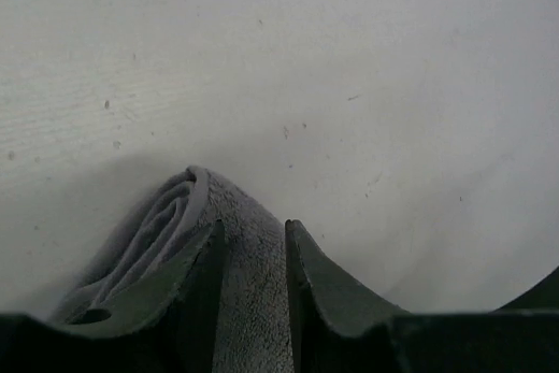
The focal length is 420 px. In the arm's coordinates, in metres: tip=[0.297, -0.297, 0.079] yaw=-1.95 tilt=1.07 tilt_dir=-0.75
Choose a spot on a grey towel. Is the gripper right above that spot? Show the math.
Grey towel: at (254, 360)
Where the gripper would land: (181, 220)
Offset right in the picture ~ 0.016 m
Offset up in the picture ~ -0.057 m
Picture right, in the arm's axes = (cos(yaw), sin(yaw)) = (cos(-1.95), sin(-1.95)) = (-0.370, -0.929)
Picture up, in the arm's axes = (-sin(yaw), cos(yaw)) = (0.929, -0.370)
Move = offset right * picture right + offset up * picture up = 0.016 * (-0.370, -0.929) + (-0.057) * (0.929, -0.370) = (-0.059, 0.006) m
Target = tip + move = (0.297, -0.297) + (-0.059, 0.006) = (0.238, -0.291) m
Length of the move = sqrt((-0.059)**2 + 0.006**2) = 0.059 m
Lined up (within 0.02 m)? 0.059 >= 0.02, so no
